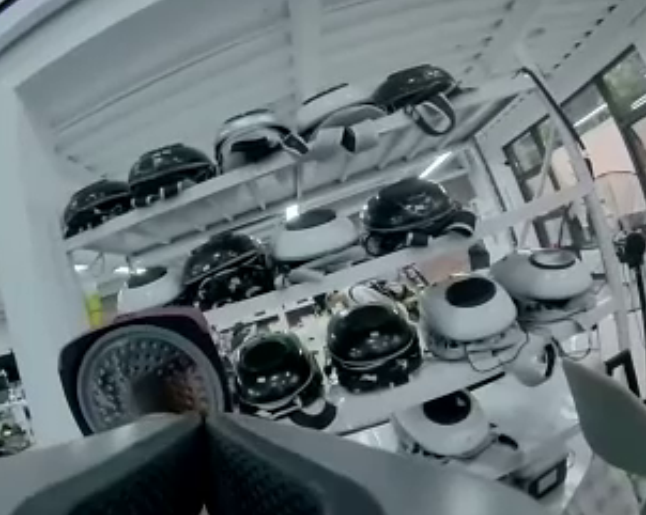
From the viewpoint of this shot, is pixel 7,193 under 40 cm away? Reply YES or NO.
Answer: NO
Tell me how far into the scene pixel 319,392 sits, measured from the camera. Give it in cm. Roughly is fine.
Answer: 114
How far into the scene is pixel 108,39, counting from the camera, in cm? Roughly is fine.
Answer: 98
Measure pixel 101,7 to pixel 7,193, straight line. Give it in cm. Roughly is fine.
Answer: 90
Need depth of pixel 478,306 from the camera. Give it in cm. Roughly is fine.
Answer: 113
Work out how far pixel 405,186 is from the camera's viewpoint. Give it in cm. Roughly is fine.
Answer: 116
